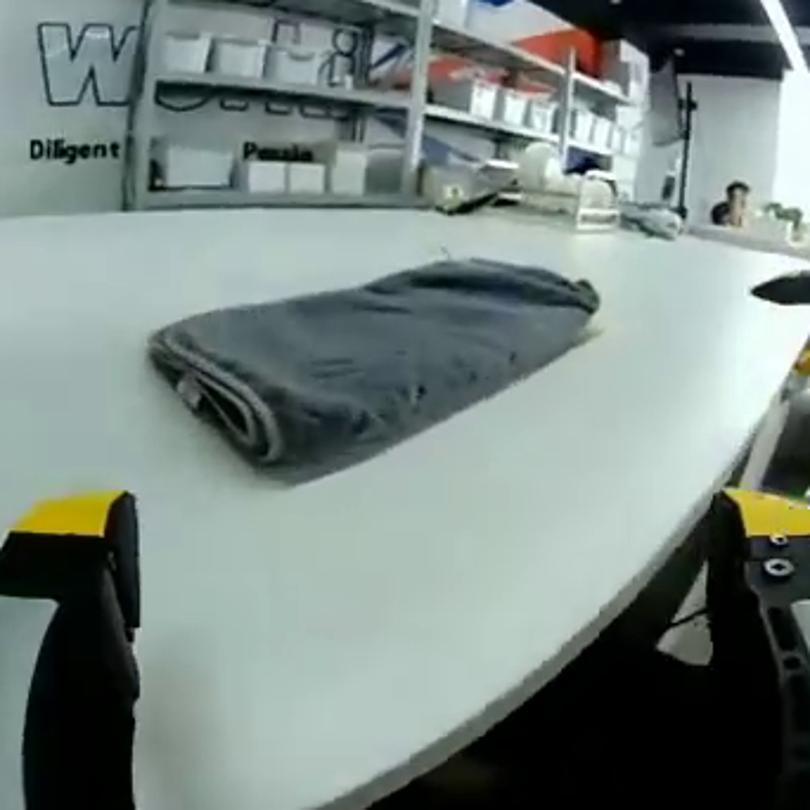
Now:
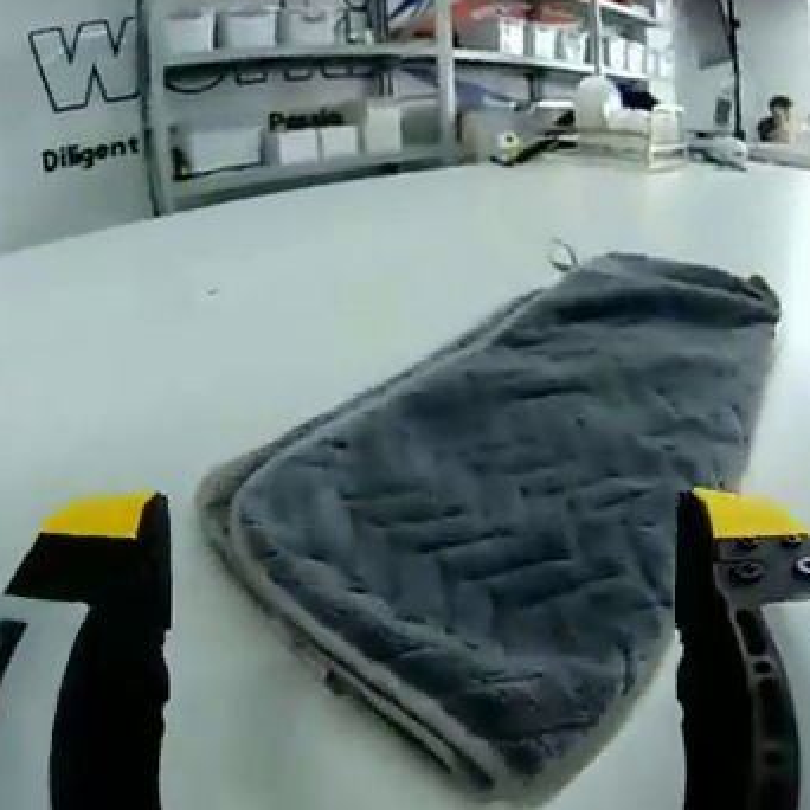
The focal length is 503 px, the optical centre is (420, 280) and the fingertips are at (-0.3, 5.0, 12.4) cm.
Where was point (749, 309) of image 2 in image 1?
[566, 296]
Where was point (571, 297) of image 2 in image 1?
[429, 273]
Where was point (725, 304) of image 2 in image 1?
[549, 292]
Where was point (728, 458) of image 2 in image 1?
[487, 357]
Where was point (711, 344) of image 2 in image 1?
[519, 308]
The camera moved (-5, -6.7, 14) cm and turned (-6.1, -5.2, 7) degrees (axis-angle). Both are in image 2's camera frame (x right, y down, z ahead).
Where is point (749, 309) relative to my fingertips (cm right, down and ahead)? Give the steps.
Same point in image 1: (566, 296)
Lens distortion: too large to triangulate
Depth ≈ 27.5 cm
Right of the camera ≈ 21.3 cm
Down from the camera ≈ 1.9 cm
From the fingertips = (right, down, depth) − fingertips = (21.3, 1.9, 27.5) − (-0.3, 5.0, 12.4) = (21.6, -3.1, 15.1) cm
Is that point where the fingertips would close? no
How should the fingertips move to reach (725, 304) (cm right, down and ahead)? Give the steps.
Same point in image 1: (549, 292)
Lens distortion: too large to triangulate
Depth ≈ 28.0 cm
Right of the camera ≈ 19.6 cm
Down from the camera ≈ 1.5 cm
From the fingertips = (right, down, depth) − fingertips = (19.6, 1.5, 28.0) − (-0.3, 5.0, 12.4) = (19.9, -3.5, 15.6) cm
Is that point where the fingertips would close? no
